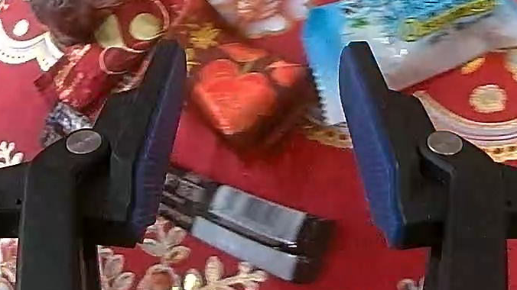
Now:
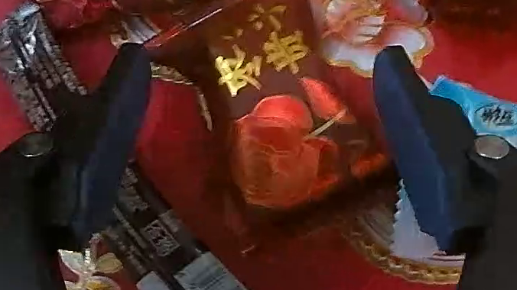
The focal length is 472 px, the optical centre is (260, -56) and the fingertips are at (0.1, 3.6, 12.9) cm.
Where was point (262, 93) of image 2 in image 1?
[203, 66]
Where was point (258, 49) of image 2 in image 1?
[189, 44]
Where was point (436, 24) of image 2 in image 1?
out of view
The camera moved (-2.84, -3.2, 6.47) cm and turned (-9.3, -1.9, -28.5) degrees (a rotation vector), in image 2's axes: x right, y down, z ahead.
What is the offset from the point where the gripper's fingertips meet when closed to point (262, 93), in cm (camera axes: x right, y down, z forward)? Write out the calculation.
Same point in image 1: (203, 66)
Lens distortion: small
Corrected for the turn = (203, 66) rotated by (9.3, 1.9, 28.5) degrees = (188, -47)
Disparity in y = -47 − 93 = -140 px
Pixels from centre = -47 − (-56) = 9 px
Depth = (focal length × move down − pixels from centre × move ahead) ÷ disparity = (472 × (-3.2) − 9 × 6.47) ÷ (-140) = (-1510.4 − 58.23) ÷ (-140) = -1568.63 ÷ (-140) = 11.2 cm
Right of the camera ≈ 0.0 cm
Down from the camera ≈ 3.7 cm
Offset = (right, down, depth) − fingertips = (0.0, 3.7, 11.2) − (0.1, 3.6, 12.9) = (-0.1, 0.1, -1.7) cm
Between the fingers? yes
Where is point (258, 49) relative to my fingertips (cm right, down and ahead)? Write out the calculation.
Same point in image 1: (189, 44)
Lens distortion: small
Corrected for the turn = (189, 44) rotated by (9.3, 1.9, 28.5) degrees = (185, -72)
Disparity in y = -72 − 49 = -121 px
Pixels from centre = -72 − (-56) = -16 px
Depth = (focal length × move down − pixels from centre × move ahead) ÷ disparity = (472 × (-3.2) − (-16) × 6.47) ÷ (-121) = (-1510.4 − (-103.52)) ÷ (-121) = -1406.88 ÷ (-121) = 11.6 cm
Right of the camera = (x − centre x) × depth ÷ focal length = (258 − 260) × 11.6 ÷ 472 = 0.0 cm
Down from the camera = (y − centre y) × depth ÷ focal length = (49 − (-56)) × 11.6 ÷ 472 = 2.6 cm
Offset = (right, down, depth) − fingertips = (0.0, 2.6, 11.6) − (0.1, 3.6, 12.9) = (-0.1, -1.0, -1.3) cm
Between the fingers? maybe
